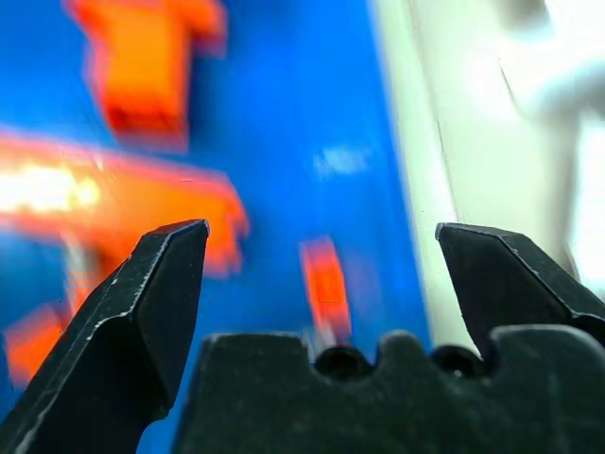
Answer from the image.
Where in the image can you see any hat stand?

Not in frame.

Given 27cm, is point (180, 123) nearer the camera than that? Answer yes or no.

Yes.

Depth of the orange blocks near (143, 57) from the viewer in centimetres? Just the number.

13.8

